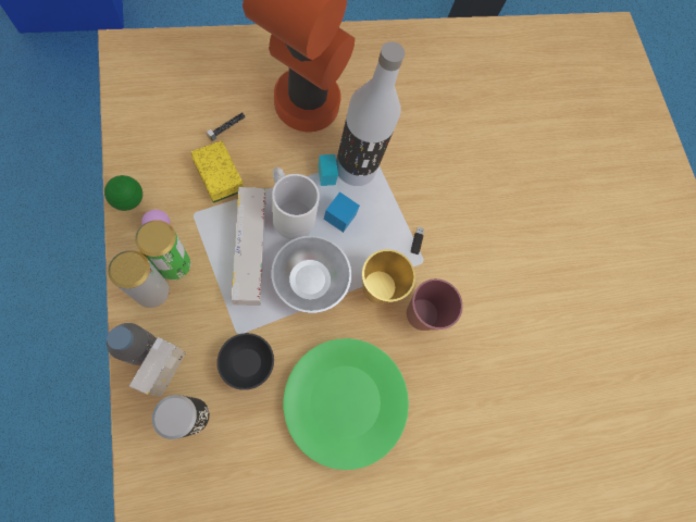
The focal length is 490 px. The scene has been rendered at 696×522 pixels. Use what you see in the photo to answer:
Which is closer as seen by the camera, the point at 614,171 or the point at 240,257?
the point at 240,257

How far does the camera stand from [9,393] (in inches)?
54.50

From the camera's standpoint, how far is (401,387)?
76.9 cm

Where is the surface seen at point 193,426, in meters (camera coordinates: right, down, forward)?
(-0.192, 0.205, 0.609)

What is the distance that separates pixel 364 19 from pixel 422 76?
3.732 ft

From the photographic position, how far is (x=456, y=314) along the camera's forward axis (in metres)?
0.76

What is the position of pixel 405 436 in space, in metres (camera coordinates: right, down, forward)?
(0.089, 0.273, 0.766)

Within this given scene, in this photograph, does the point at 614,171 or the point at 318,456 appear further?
the point at 614,171

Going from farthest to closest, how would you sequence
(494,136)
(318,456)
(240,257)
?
(494,136) > (240,257) > (318,456)

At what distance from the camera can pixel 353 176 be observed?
848 millimetres

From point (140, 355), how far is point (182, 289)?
0.442 feet

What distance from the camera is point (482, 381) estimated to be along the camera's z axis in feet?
2.65

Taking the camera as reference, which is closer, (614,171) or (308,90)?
(308,90)

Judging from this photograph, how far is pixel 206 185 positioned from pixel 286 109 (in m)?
0.20

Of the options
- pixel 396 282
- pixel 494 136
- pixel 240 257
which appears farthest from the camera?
pixel 494 136

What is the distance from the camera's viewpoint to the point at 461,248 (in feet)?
2.87

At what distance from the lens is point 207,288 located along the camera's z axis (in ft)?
2.60

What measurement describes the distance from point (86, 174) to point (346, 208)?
116.9 cm

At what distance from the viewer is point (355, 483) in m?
0.74

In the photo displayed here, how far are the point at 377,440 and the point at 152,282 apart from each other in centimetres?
40.4

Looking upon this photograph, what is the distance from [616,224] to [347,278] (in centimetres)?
53.7

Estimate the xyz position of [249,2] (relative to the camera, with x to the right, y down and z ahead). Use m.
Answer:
(-0.124, -0.324, 0.618)

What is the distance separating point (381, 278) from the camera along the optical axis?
0.83m
